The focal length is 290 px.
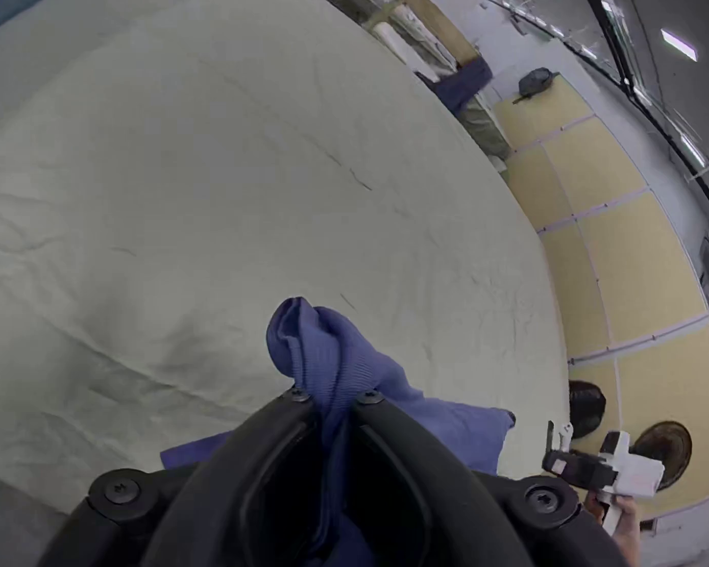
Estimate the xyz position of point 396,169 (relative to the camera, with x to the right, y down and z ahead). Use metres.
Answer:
(0.078, -0.207, 0.499)

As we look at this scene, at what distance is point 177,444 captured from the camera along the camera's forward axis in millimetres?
177

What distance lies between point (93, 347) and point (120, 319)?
0.104ft

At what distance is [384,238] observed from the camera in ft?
1.364

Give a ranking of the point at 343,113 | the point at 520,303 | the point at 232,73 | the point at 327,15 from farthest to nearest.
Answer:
the point at 520,303 → the point at 327,15 → the point at 343,113 → the point at 232,73

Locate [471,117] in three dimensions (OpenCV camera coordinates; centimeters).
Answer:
(89.2, -120.3, 180.6)

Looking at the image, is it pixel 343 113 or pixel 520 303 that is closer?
pixel 343 113

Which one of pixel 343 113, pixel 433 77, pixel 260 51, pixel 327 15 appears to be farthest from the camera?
pixel 433 77

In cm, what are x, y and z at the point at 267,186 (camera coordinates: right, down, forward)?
(-9.7, -10.7, 29.9)

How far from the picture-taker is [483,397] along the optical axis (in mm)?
506

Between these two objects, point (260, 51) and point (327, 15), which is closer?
point (260, 51)

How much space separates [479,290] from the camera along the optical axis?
1.974 feet

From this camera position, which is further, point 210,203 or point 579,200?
point 579,200

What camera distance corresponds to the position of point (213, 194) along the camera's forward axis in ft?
0.828

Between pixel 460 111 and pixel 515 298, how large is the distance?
844mm

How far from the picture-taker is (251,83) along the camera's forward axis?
31.5cm

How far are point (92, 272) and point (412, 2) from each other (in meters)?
1.252

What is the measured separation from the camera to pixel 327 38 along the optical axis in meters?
0.498

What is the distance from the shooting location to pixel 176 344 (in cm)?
20.1

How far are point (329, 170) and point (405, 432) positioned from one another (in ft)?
1.184

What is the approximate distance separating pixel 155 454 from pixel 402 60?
137.0 centimetres

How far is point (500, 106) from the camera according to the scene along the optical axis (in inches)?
105.42

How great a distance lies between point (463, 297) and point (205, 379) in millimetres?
471
